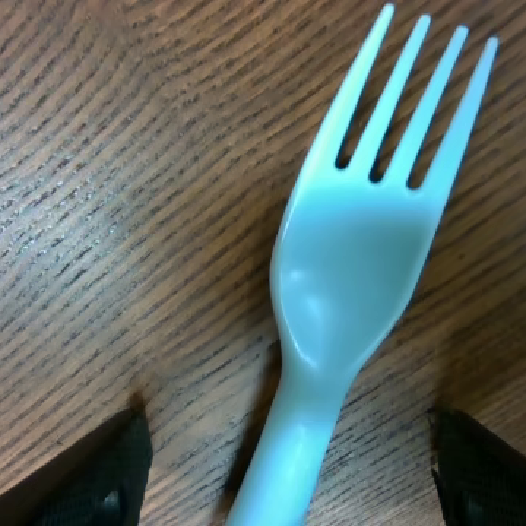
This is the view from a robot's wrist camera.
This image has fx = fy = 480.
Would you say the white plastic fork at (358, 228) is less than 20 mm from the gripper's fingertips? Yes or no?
no
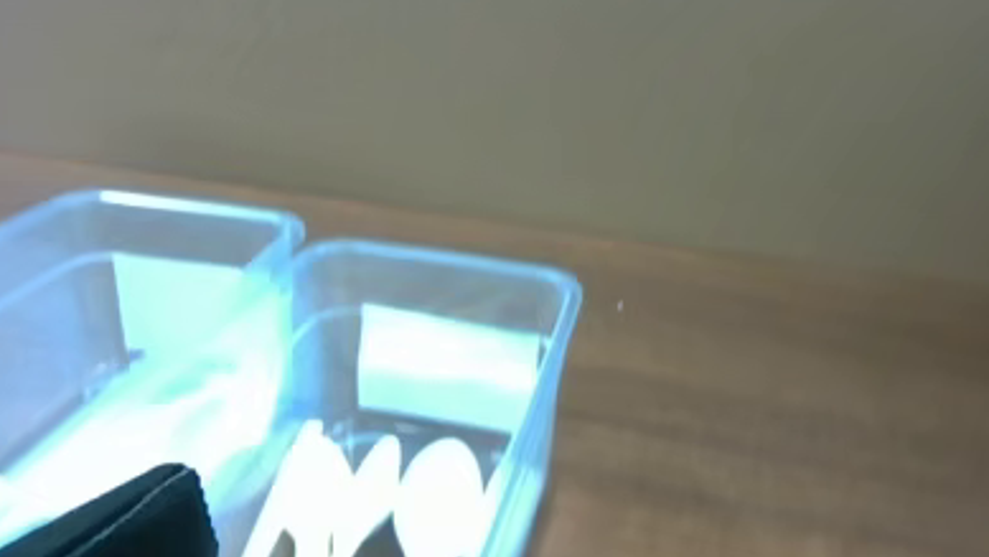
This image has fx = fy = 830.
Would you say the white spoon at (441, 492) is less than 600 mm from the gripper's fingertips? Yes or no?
yes
